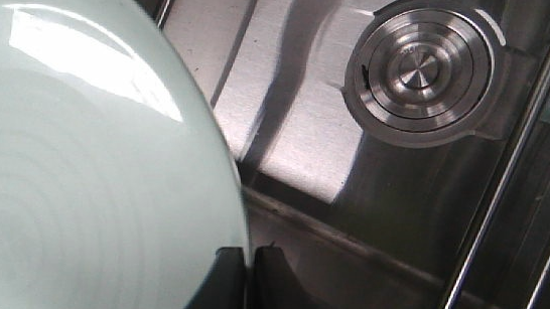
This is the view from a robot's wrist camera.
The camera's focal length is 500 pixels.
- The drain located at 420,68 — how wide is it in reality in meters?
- Something like 0.113 m.
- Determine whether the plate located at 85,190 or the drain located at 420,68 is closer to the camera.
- the plate
